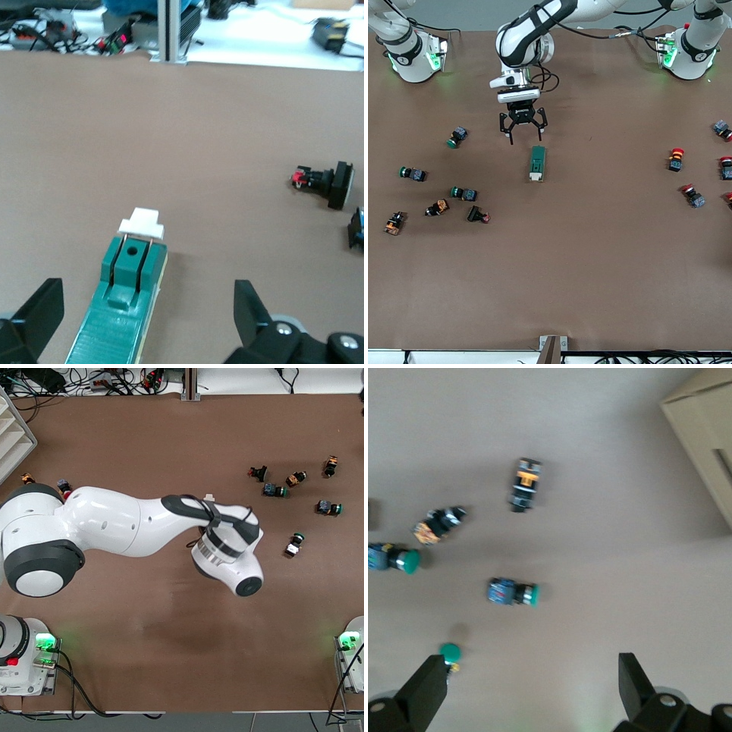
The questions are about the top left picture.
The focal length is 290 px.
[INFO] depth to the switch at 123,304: 212 millimetres
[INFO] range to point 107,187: 356 millimetres
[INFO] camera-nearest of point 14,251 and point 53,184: Point 14,251
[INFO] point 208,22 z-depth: 957 millimetres
